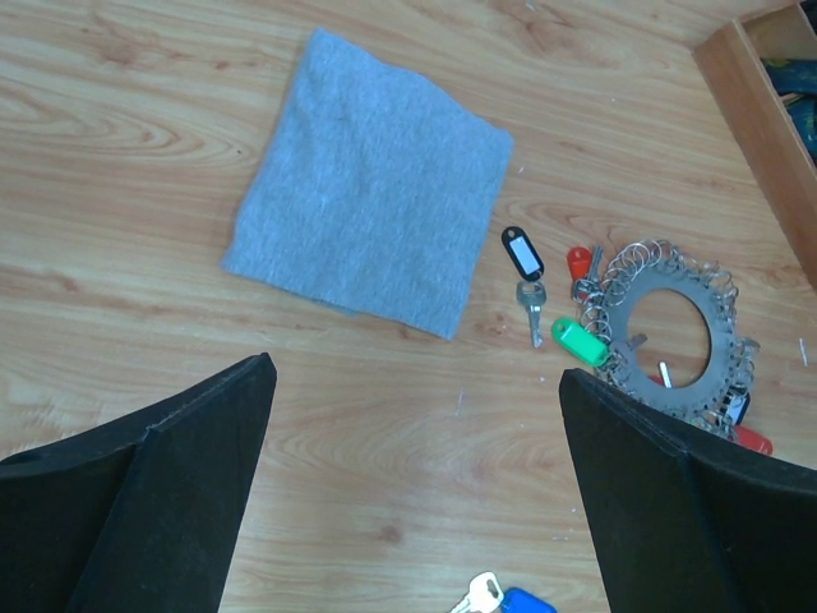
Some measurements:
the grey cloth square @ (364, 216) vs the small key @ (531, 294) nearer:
the grey cloth square
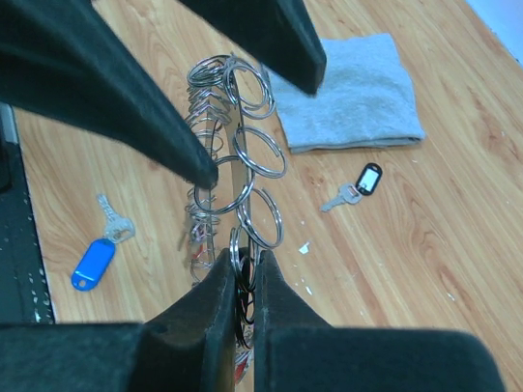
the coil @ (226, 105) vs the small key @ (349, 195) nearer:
the coil
